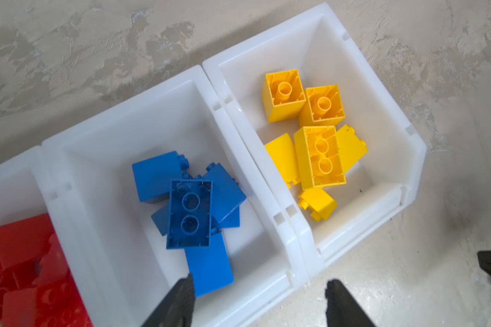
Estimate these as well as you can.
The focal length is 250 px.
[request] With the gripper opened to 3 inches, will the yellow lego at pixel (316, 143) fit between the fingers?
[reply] yes
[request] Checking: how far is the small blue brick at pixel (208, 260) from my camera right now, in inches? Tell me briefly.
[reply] I'd estimate 7.9 inches.
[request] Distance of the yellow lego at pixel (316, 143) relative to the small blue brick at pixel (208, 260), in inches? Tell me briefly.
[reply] 5.0 inches
